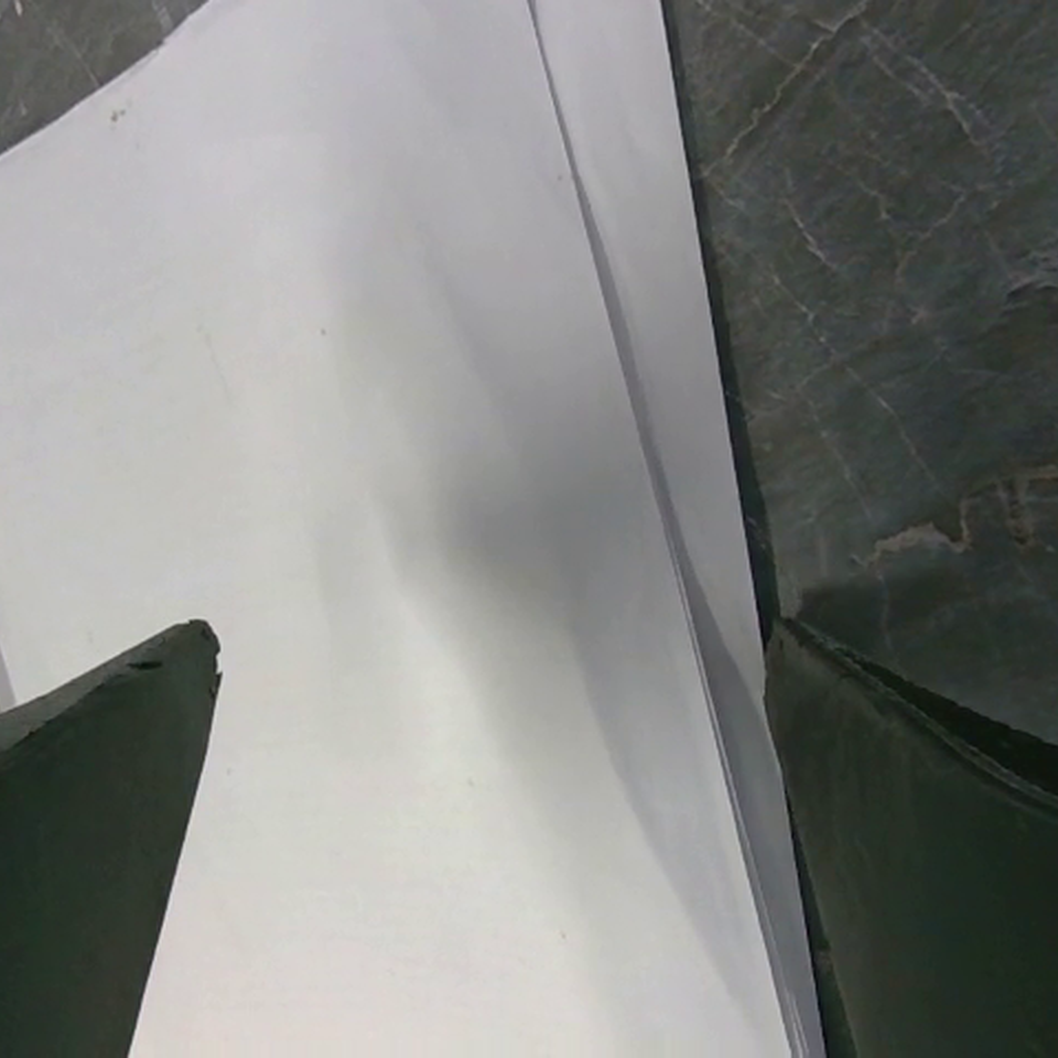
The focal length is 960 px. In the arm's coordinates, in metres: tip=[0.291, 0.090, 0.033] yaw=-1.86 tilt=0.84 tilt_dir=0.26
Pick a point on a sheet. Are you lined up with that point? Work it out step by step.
Sheet: at (243, 336)
Going straight down, the gripper lands at: (560, 603)
Gap right in the picture: about -0.072 m
Gap up in the picture: about 0.048 m
Picture right, in the arm's axes = (cos(yaw), sin(yaw)) = (cos(-1.86), sin(-1.86)) = (-0.285, -0.958)
Picture up, in the arm's axes = (-sin(yaw), cos(yaw)) = (0.958, -0.285)
Move = gap right * picture right + gap up * picture up = -0.072 * (-0.285, -0.958) + 0.048 * (0.958, -0.285) = (0.067, 0.055) m
Goal = tip + move = (0.291, 0.090) + (0.067, 0.055) = (0.358, 0.145) m
Length of the move = sqrt(0.067^2 + 0.055^2) = 0.087 m
Lined up (within 0.02 m)? 0.087 >= 0.02, so no
